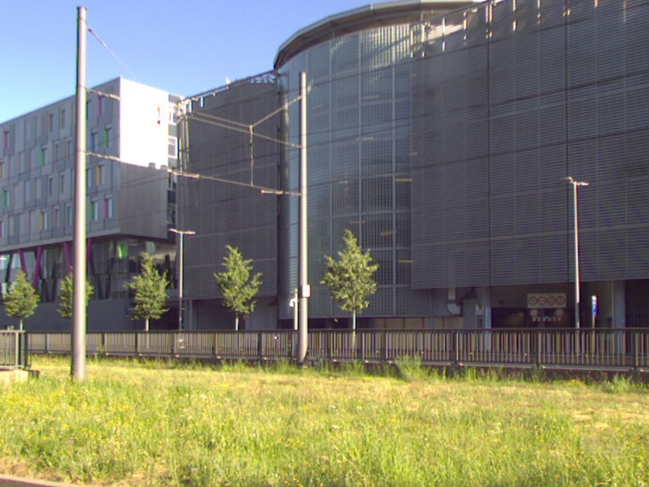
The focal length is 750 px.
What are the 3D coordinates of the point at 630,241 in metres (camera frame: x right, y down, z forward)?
(18.29, -0.08, 45.15)

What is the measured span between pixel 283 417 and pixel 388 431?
2.06 m

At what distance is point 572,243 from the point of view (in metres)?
47.5

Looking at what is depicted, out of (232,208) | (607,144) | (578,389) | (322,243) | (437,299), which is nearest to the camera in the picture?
(578,389)

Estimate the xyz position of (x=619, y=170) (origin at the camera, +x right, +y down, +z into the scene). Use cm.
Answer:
(1785, -420, 4603)

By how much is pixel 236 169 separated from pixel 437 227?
22.1 meters

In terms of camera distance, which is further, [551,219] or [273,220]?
[273,220]

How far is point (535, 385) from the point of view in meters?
18.7

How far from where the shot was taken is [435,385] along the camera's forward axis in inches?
766

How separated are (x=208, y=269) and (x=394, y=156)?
2172 centimetres

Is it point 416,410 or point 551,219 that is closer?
point 416,410

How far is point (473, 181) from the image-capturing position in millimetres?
53726

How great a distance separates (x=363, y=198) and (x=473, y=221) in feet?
30.4

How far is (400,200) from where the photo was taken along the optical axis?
182 feet

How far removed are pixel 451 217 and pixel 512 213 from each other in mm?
4607

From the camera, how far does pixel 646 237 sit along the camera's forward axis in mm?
43476

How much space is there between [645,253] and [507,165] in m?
10.5

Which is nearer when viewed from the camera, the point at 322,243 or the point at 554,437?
the point at 554,437

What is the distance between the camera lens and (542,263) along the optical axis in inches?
1908

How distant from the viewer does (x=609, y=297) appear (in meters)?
48.6

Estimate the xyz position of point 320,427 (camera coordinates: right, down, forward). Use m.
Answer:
(-0.05, 2.52, 10.37)

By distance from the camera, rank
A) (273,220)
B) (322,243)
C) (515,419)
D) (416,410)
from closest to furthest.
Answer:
(515,419) < (416,410) < (322,243) < (273,220)

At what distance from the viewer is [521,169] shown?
49.0 meters
